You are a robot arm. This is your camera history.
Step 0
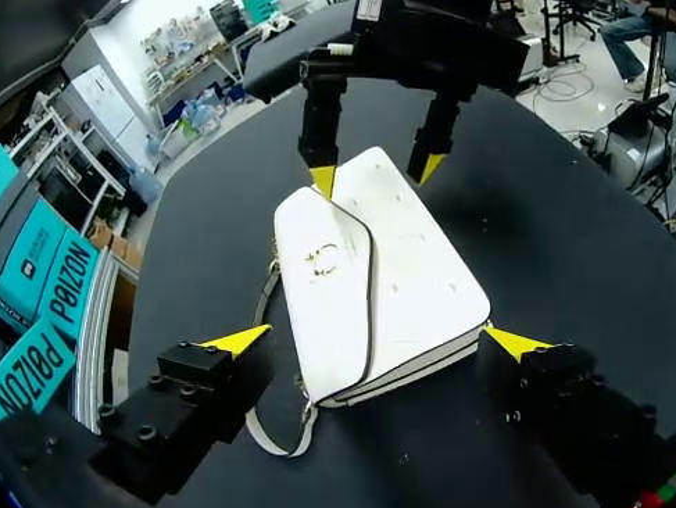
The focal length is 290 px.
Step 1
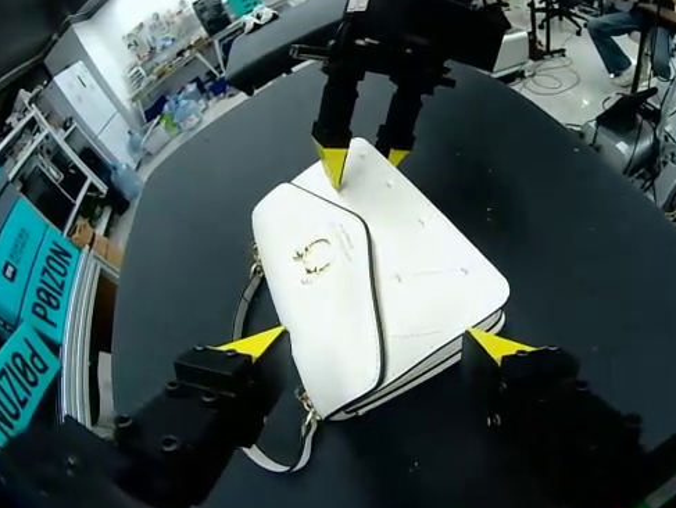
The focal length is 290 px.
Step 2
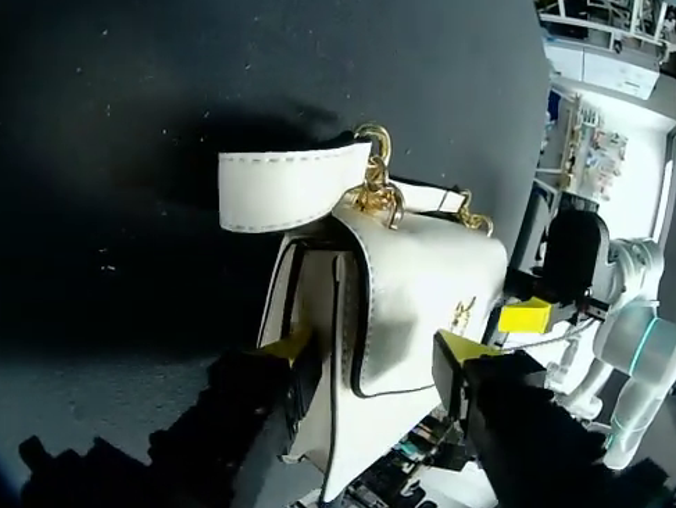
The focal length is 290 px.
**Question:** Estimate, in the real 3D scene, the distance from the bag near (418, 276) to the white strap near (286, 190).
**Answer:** ~6.6 centimeters

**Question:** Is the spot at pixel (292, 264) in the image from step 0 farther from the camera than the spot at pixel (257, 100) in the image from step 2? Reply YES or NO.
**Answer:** YES

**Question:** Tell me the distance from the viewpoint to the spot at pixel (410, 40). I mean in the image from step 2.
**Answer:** ~12.1 centimeters

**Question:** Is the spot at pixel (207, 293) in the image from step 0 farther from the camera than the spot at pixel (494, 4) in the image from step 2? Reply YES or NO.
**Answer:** YES

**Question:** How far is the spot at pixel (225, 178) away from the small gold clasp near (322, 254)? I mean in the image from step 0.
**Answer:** ~38.2 centimeters

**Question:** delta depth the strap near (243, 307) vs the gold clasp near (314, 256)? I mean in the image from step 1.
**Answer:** ~7.2 centimeters

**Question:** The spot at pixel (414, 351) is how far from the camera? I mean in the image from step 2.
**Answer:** ~13.4 centimeters

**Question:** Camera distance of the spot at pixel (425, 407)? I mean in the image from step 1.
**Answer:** ~18.0 centimeters

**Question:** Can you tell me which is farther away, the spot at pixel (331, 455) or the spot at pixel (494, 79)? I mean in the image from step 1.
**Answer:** the spot at pixel (494, 79)

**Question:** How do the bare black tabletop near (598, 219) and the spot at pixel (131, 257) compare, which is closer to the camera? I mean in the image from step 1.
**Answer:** the bare black tabletop near (598, 219)

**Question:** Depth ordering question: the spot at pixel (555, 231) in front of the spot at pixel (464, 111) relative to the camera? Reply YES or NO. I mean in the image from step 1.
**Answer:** YES

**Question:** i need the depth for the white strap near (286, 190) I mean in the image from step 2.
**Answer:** ~8.7 centimeters

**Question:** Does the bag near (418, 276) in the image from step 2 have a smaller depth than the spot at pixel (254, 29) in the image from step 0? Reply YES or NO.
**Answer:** YES

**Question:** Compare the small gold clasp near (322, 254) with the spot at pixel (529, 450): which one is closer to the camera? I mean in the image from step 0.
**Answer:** the spot at pixel (529, 450)

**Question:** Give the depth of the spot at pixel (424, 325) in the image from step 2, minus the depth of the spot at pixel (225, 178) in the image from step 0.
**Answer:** -39.6 centimeters

